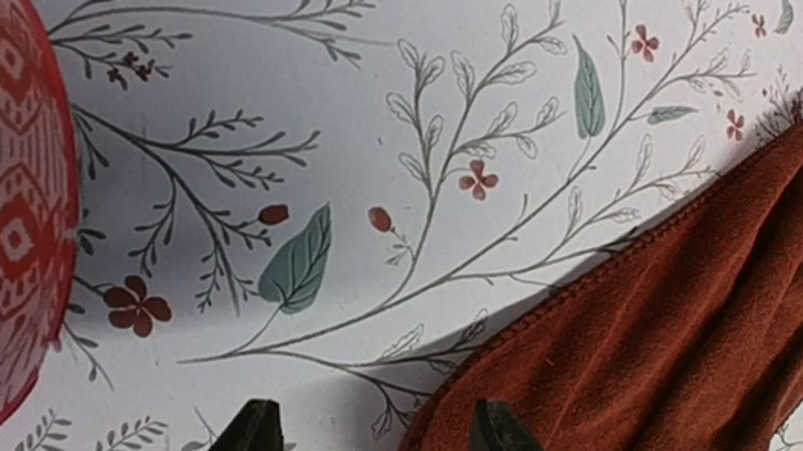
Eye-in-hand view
> Measured horizontally, which side edge of the photo is a longer distance from the rust-brown towel @ (655, 377): right or left?
left
> Is a small rightward camera yaw a good way to centre the rust-brown towel @ (655, 377)?
yes
